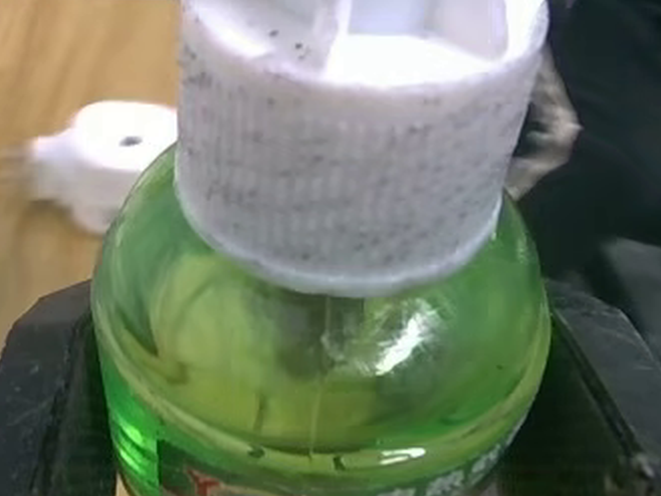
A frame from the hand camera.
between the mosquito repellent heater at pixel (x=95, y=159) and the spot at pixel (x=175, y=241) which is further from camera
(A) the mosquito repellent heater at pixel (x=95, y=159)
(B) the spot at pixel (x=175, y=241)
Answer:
(A) the mosquito repellent heater at pixel (x=95, y=159)
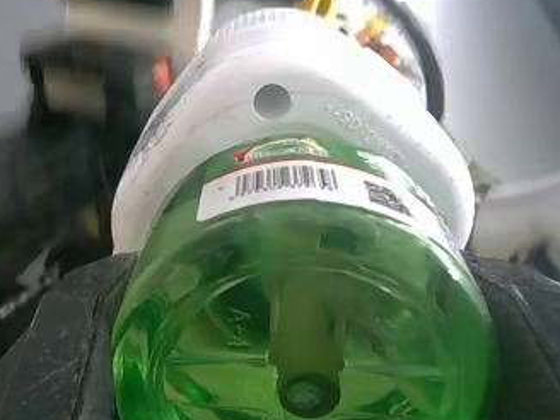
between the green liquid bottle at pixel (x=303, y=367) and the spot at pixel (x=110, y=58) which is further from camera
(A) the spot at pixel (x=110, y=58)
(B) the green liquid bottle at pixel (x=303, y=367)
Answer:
(A) the spot at pixel (x=110, y=58)
